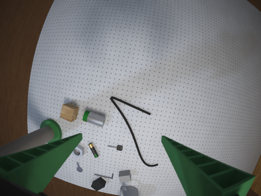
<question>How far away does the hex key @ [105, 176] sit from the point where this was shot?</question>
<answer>Estimated at 372 mm.</answer>
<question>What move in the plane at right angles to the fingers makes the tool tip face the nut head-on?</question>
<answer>Shift 165 mm left and 150 mm down.</answer>
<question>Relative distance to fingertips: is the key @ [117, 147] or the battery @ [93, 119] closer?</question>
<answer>The battery sits closer.</answer>
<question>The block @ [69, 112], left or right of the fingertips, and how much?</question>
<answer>Probably 162 mm left.</answer>
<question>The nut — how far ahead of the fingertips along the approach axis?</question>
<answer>221 mm more.</answer>
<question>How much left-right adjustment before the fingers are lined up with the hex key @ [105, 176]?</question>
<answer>Should be 79 mm left.</answer>
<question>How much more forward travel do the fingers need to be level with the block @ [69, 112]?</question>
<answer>186 mm in the pointing direction.</answer>
